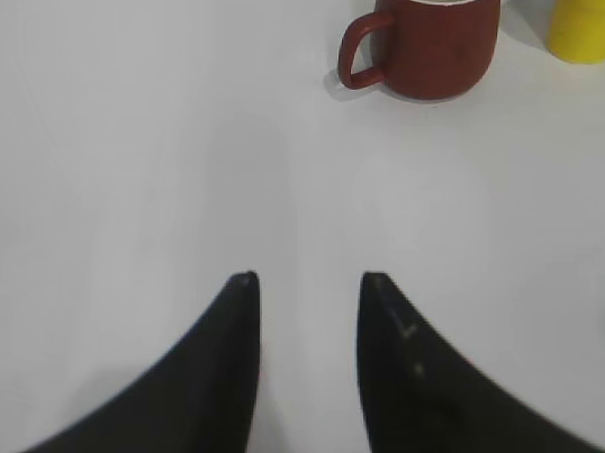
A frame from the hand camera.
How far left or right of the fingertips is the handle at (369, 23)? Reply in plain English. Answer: Seen from the wrist camera, the handle at (369, 23) is offset from the fingertips by 0.045 metres right.
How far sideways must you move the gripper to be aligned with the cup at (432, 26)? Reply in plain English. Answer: The lateral offset of the cup at (432, 26) from the gripper fingertips is 0.084 metres right.
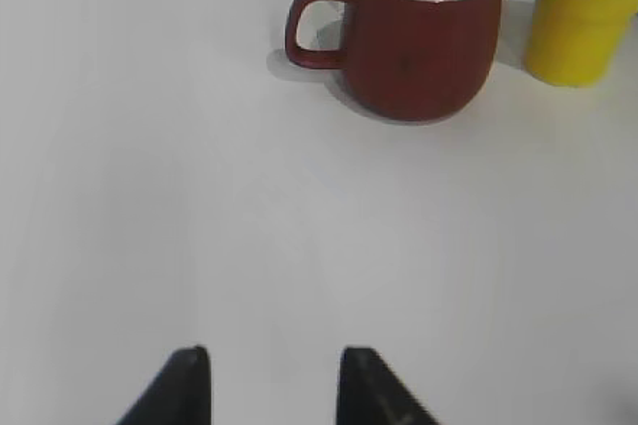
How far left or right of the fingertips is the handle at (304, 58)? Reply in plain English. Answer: Seen from the wrist camera, the handle at (304, 58) is offset from the fingertips by 0.025 metres right.
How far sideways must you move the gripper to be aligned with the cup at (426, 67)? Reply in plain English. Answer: The lateral offset of the cup at (426, 67) from the gripper fingertips is 0.085 metres right.
